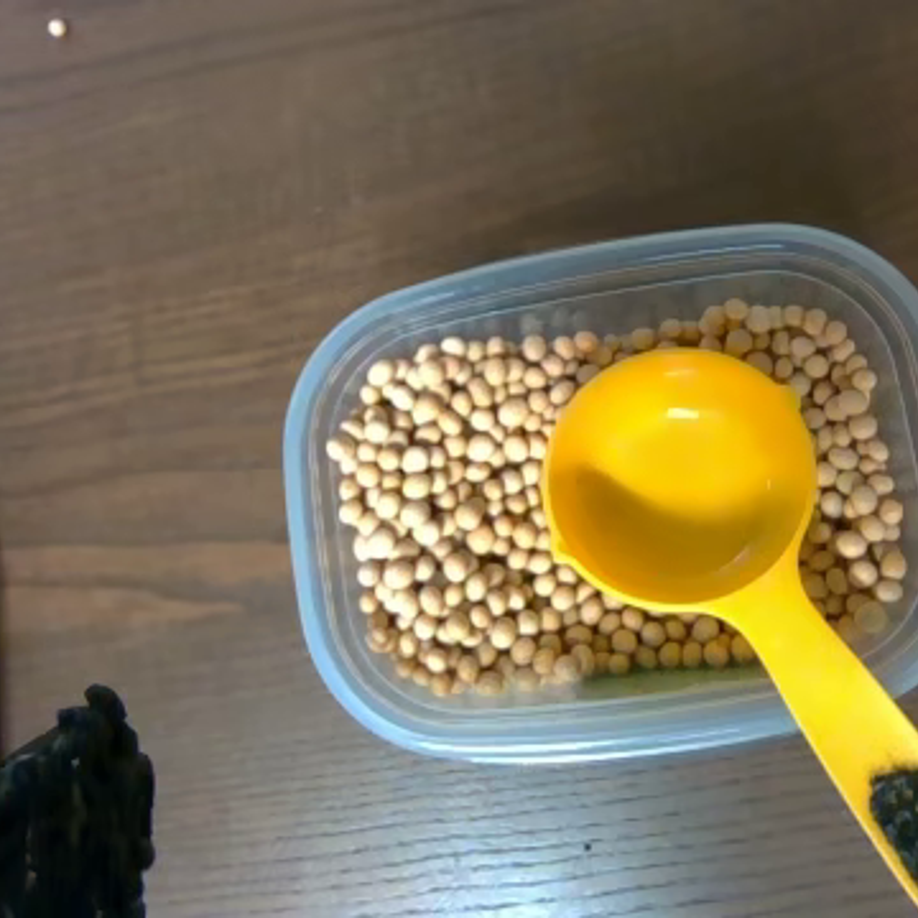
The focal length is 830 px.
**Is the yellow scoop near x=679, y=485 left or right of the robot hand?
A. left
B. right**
B

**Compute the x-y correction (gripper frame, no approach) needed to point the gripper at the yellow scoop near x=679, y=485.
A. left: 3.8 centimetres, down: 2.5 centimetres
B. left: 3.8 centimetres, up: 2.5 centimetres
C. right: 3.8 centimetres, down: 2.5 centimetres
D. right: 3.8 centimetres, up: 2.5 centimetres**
C

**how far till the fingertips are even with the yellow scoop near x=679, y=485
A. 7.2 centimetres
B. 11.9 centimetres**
B

